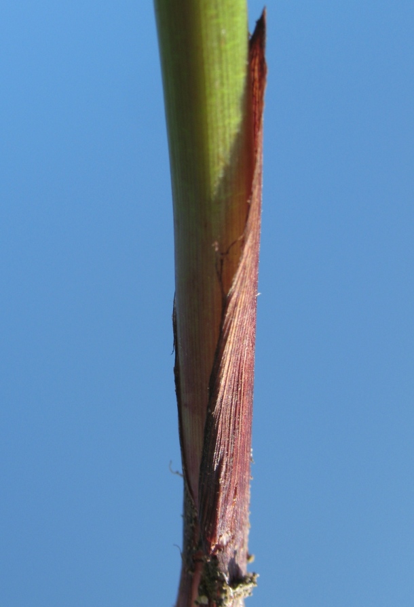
**Question:** From where this photo was taken, how far away is the point at <186, 180> in centimeters? No need to be exact.
**Answer:** Around 5 centimetres.

**Question:** What is the Euclidean distance between the point at <210, 479> and the point at <186, 93> in centimeters? No need to be exact.
**Answer:** Around 2 centimetres.

**Question:** Give me the depth of the reddish brown leaf sheath at pixel <235, 379>. [centimeters] No need to be exact.
**Answer:** Around 5 centimetres.

**Question:** How far off is the point at <210, 479> from whoever took this picture in centimeters? No need to be exact.
**Answer:** Around 5 centimetres.

